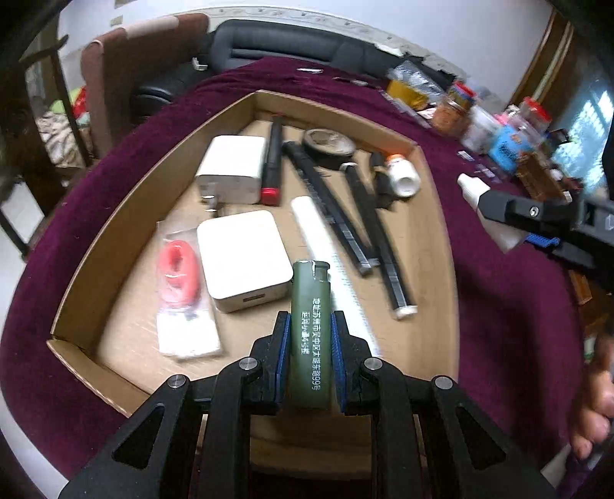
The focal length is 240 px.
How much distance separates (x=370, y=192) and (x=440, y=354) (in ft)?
0.485

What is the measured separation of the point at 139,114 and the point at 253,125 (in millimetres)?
1130

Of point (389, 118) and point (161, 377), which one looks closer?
point (161, 377)

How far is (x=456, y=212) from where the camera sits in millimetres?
241

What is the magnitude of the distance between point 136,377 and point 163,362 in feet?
0.068

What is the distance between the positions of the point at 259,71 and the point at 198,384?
1.647 ft

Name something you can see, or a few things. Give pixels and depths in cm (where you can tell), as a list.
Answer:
- green lighter (310,307): 11.2 cm
- cardboard box (114,214): 9.8 cm
- red cable (180,284)

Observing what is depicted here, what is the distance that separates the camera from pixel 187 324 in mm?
112

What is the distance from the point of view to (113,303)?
105 mm

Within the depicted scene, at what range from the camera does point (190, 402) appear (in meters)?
0.061

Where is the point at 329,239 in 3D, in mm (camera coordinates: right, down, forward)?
(14, -13, 151)

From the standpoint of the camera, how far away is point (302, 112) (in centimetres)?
22.6

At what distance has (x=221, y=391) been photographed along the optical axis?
62mm

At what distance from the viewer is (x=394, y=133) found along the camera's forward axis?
0.734 feet

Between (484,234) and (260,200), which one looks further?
(484,234)

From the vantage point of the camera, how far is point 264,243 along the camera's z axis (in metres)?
0.124

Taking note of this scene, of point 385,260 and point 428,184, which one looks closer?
point 385,260

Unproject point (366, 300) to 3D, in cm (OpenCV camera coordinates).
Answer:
(3.7, 2.6, 14.6)
